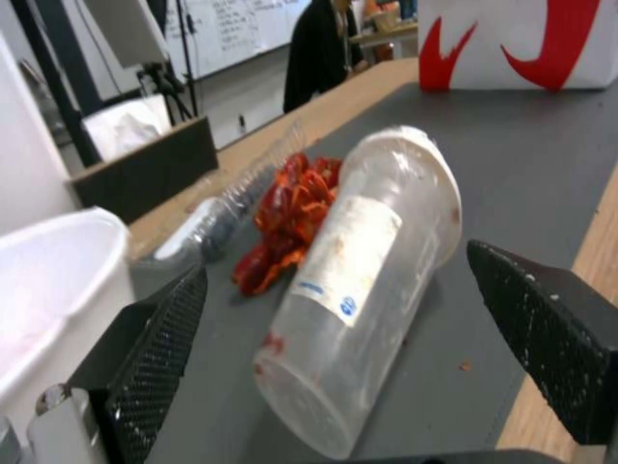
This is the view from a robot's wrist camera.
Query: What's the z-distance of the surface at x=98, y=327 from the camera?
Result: Roughly 0.148m.
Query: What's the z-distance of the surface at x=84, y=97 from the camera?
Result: Roughly 0.631m.
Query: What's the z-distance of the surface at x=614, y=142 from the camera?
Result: Roughly 0.312m.
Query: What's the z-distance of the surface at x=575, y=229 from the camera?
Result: Roughly 0.233m.
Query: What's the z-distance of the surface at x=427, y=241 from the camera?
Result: Roughly 0.169m.
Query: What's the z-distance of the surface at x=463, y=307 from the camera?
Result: Roughly 0.205m.
